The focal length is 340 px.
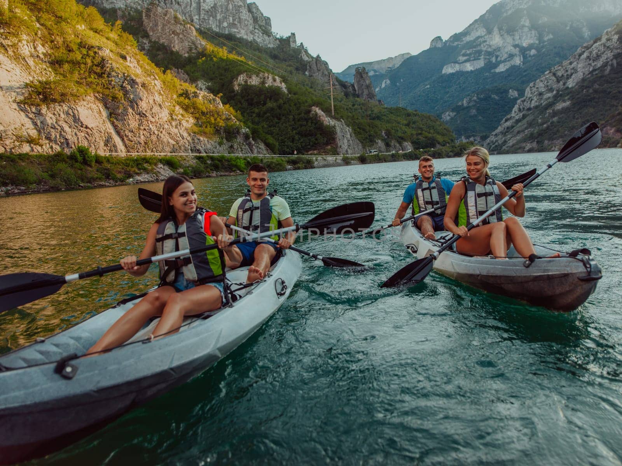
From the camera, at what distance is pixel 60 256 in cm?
785

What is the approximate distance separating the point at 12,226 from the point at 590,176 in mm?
27252

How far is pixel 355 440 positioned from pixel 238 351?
1.72 metres

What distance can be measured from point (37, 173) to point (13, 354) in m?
31.4

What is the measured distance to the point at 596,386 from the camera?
9.18ft

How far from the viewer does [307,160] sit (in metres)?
59.1

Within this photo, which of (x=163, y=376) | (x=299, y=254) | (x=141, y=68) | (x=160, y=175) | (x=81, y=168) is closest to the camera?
(x=163, y=376)

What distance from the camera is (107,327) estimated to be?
3416mm

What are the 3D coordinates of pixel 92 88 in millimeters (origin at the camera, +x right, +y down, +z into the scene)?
(-23899, -15784, 37500)

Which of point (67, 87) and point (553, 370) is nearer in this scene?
point (553, 370)

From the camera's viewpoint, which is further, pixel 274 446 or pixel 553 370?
pixel 553 370

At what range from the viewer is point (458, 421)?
2553mm

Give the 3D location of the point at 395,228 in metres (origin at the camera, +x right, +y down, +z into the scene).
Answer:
(2.44, -0.14, 9.95)

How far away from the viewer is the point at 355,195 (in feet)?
57.9

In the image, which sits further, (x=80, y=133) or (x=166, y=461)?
(x=80, y=133)

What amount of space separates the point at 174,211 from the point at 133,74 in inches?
1860

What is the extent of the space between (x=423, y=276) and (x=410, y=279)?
196 mm

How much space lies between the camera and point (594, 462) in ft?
7.06

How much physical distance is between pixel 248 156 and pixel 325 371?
53116 mm

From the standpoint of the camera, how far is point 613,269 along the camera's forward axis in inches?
209

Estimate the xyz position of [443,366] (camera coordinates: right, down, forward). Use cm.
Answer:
(125, 126, 324)

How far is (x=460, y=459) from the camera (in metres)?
2.24

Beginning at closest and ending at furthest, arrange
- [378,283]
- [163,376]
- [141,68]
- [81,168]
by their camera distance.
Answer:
[163,376] → [378,283] → [81,168] → [141,68]
